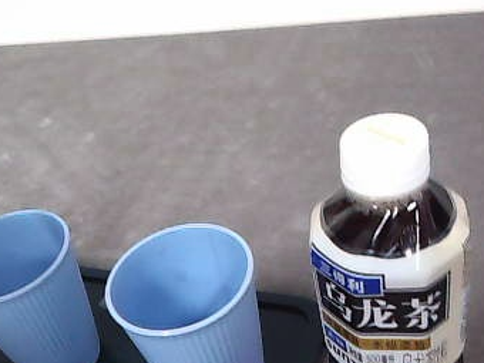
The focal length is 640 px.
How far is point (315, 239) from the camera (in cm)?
25.1
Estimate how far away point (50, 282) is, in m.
0.374
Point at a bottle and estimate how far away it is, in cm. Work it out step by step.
Pixel: (392, 232)
Edges: (318, 301), (464, 301)
Apparent size = 464 - 318 = 146 px
Actual size ≈ 5.5 cm
Distance = focal length * actual size / apparent size = 640 * 5.5 / 146 = 24.1 cm
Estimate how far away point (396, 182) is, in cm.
22.4
